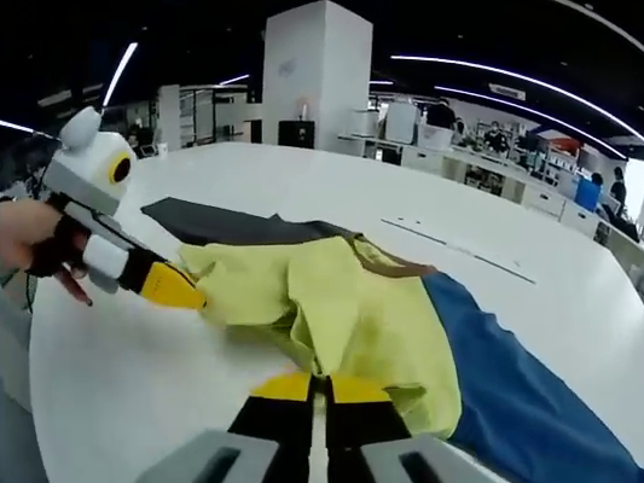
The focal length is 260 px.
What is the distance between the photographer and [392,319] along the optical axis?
21.9 cm

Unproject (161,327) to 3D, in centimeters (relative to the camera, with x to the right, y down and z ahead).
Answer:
(-14.7, 7.8, 19.1)

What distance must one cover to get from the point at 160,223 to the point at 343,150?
268.0 centimetres

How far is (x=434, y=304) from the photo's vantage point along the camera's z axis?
0.24m

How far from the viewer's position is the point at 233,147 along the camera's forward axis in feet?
4.34

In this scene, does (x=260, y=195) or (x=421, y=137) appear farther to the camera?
(x=421, y=137)

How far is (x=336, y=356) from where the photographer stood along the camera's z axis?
0.12m

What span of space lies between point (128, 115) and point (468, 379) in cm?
630.1

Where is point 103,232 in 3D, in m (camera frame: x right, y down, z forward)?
(-0.152, -0.009, 0.129)

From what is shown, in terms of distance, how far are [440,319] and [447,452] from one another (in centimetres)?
19.5

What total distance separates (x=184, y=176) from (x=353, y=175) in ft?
1.73

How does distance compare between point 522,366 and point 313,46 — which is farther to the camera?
point 313,46

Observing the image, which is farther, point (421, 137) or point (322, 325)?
point (421, 137)

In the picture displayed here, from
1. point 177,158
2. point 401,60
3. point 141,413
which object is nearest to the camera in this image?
point 141,413

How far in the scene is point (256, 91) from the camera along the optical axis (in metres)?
3.03

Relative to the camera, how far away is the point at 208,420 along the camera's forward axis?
125 millimetres

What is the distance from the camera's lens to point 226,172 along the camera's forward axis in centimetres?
74.9

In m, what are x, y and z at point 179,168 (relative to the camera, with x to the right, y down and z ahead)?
(-0.540, -0.286, 0.837)

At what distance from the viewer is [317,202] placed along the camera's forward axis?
1.677 ft

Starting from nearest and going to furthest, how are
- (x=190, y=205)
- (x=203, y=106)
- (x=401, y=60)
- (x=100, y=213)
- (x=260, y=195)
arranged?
1. (x=100, y=213)
2. (x=190, y=205)
3. (x=260, y=195)
4. (x=401, y=60)
5. (x=203, y=106)

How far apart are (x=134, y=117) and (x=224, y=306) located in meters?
6.12

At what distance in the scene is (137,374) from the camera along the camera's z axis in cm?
14.2

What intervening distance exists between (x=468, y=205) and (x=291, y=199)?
45.7 centimetres
